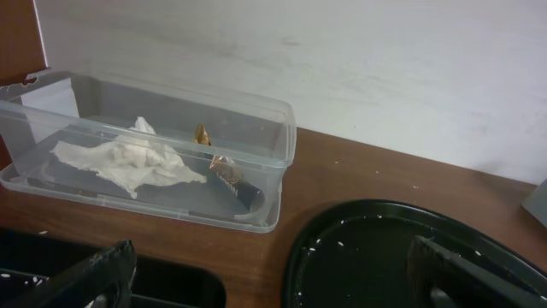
**Tell me how the hand must move, in its own frame, to be at the round black tray near (346, 264).
[A] left by 8 cm / up by 18 cm / forward by 16 cm
[B] left by 8 cm / down by 18 cm / forward by 16 cm
[C] right by 8 cm / up by 18 cm / forward by 16 cm
[D] right by 8 cm / down by 18 cm / forward by 16 cm**
[D] right by 8 cm / down by 18 cm / forward by 16 cm

**Do you need to move left to be aligned with the white napkin near (132, 162)?
[A] No
[B] Yes**
[B] Yes

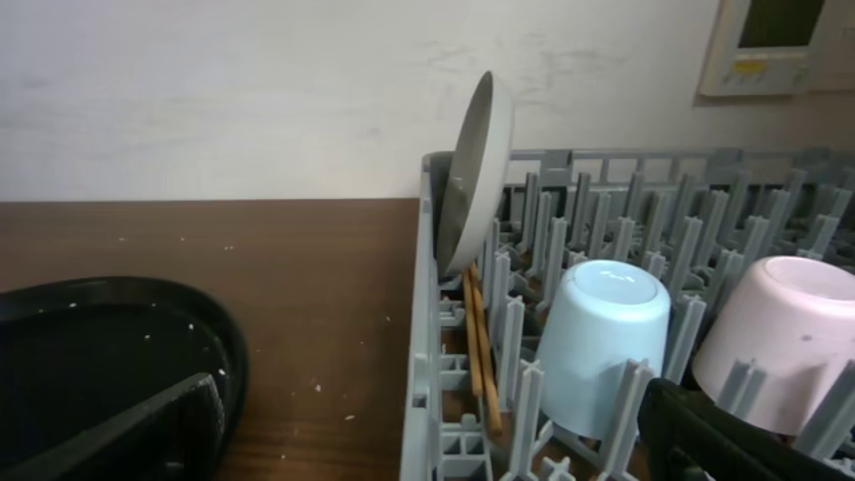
**Do you need to move left to be aligned with the pink cup near (784, 322)?
[A] Yes
[B] No**
[B] No

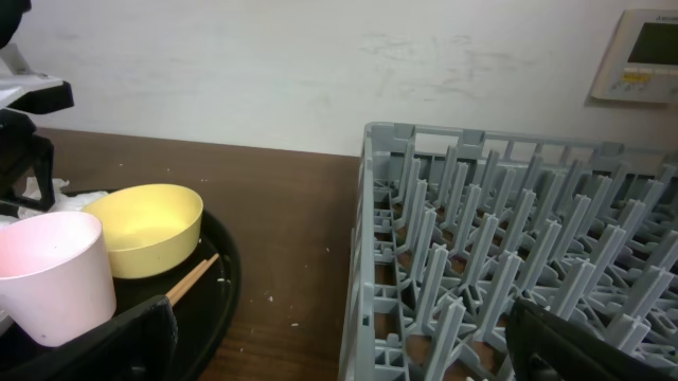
**Do you need to move left to be aligned with the round black tray near (203, 310)?
[A] Yes
[B] No**
[A] Yes

